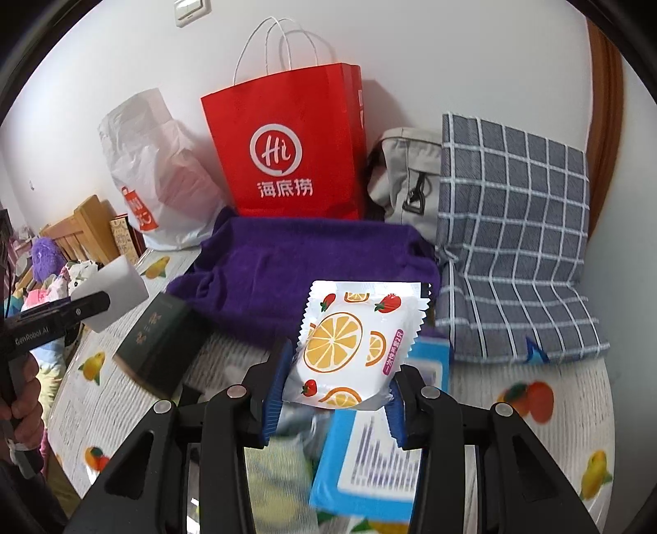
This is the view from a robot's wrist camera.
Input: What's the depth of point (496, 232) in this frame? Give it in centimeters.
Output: 27.1
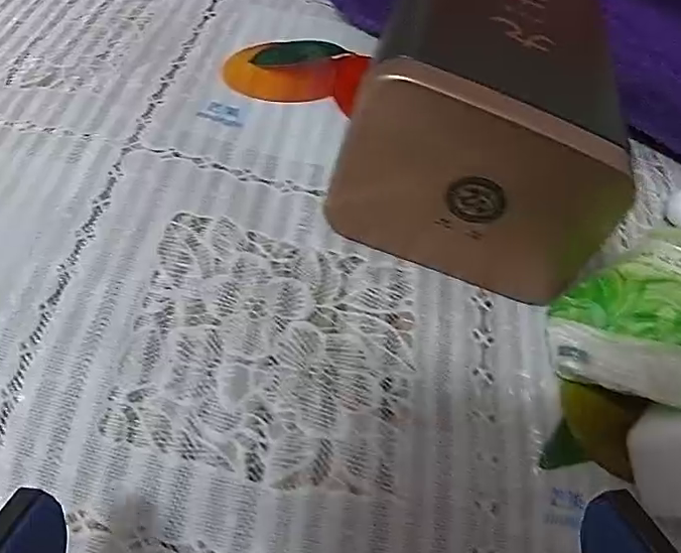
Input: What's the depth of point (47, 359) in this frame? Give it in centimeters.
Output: 14.6
